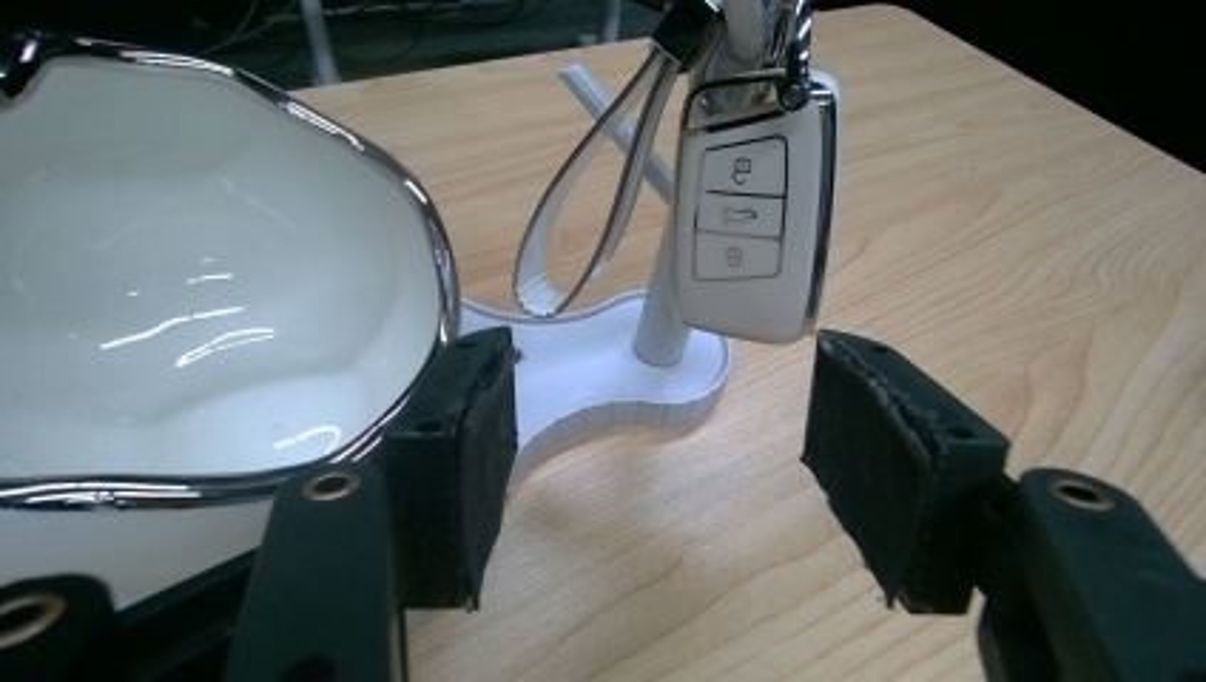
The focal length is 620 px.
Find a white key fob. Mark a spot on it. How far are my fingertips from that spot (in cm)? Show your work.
Where the fingertips would meet: pixel (659, 376), depth ≈ 11.2 cm
White key fob: pixel (755, 191), depth ≈ 14.4 cm
Ahead = object depth - fingertip depth = 14.4 - 11.2 = 3.2 cm
Right of the fingertips ≈ 2.6 cm
Down from the fingertips ≈ -4.1 cm
Distance = sqrt(ahead^2 + right^2 + down^2) = sqrt(3.2^2 + 2.6^2 + (-4.1)^2) = 5.8 cm
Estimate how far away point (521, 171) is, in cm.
32.5
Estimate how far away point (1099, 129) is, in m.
0.433
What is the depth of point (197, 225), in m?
0.183
